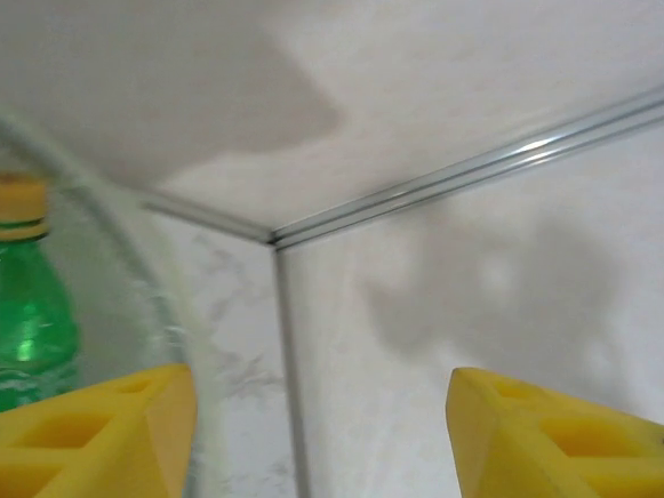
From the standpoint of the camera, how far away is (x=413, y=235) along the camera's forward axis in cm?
70.8

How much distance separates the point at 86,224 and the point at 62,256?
23 mm

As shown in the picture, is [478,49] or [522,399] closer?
[522,399]

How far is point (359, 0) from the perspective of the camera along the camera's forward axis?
34.4 cm

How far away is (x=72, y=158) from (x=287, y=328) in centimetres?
63.1

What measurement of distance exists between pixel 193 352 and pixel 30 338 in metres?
0.066

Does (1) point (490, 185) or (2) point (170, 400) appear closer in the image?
(2) point (170, 400)

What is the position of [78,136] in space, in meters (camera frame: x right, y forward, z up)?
(-0.271, 0.465, 0.120)

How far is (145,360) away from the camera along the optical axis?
199 mm

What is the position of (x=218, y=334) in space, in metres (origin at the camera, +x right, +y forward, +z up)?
(-0.157, 0.614, -0.118)

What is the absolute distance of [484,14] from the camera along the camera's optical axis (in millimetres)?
376

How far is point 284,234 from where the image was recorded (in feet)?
2.668

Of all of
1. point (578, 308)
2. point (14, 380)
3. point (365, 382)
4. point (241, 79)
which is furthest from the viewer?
point (365, 382)

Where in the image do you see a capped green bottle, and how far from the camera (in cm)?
[10, 321], 16.8 cm

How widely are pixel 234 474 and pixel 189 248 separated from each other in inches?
11.95

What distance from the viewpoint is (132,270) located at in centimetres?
19.3

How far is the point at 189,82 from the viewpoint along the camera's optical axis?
408 millimetres

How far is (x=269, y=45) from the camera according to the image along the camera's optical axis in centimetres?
37.7
